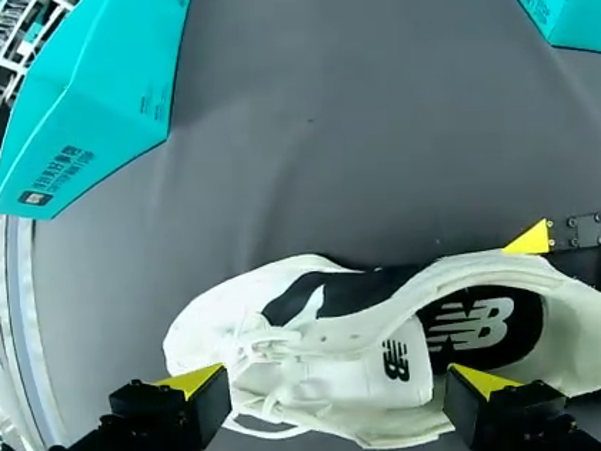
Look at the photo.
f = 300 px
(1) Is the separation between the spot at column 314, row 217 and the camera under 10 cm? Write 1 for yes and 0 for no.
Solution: 0
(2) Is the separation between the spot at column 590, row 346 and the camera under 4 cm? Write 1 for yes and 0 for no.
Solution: 0
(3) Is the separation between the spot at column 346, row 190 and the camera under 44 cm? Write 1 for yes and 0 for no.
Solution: 1
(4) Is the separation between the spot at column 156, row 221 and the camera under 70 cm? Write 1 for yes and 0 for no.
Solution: 1
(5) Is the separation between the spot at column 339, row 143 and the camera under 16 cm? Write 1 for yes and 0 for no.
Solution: 0
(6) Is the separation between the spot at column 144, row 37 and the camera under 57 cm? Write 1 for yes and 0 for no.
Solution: 1
